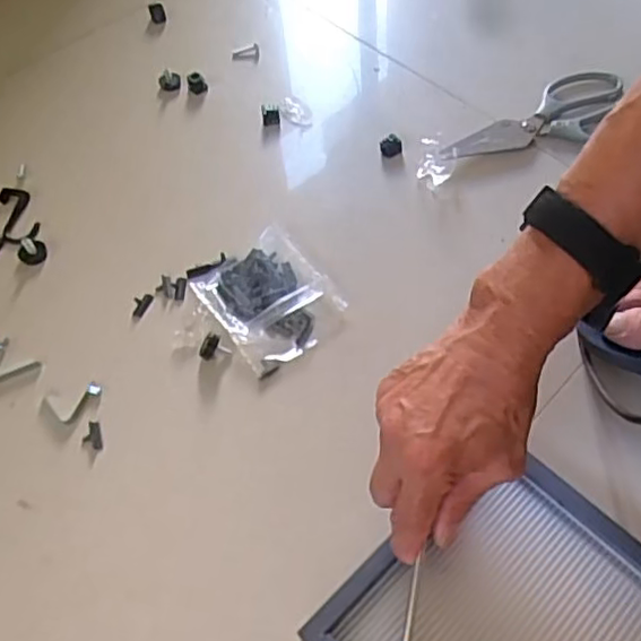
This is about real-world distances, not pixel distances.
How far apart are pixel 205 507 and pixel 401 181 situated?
0.309 metres

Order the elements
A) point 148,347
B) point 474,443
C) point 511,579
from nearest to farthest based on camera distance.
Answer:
point 474,443
point 511,579
point 148,347

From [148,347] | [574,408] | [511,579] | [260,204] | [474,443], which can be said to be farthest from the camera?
[260,204]

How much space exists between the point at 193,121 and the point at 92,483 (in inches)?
13.42

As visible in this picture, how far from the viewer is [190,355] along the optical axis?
0.528 m

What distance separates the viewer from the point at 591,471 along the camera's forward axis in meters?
0.458

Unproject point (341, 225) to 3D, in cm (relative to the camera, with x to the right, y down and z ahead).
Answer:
(1.8, -8.0, 57.5)

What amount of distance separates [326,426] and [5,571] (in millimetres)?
207

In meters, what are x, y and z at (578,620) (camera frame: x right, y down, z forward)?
(0.149, 0.170, 0.415)

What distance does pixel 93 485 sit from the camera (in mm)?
485

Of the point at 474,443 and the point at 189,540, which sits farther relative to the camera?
the point at 189,540

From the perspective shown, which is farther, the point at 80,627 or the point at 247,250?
the point at 247,250

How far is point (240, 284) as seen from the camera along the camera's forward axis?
1.801ft

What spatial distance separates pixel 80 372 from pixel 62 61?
0.372 meters

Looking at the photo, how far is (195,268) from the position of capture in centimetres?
56.7

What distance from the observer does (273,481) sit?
0.482 meters

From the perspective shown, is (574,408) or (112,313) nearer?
(574,408)

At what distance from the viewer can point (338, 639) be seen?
417 mm

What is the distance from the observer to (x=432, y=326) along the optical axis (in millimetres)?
526

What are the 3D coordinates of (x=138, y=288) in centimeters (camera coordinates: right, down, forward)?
(-13.9, -2.7, 56.2)

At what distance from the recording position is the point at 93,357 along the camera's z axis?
0.536 meters

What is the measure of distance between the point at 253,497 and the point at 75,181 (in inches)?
12.93

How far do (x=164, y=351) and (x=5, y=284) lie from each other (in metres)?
0.147
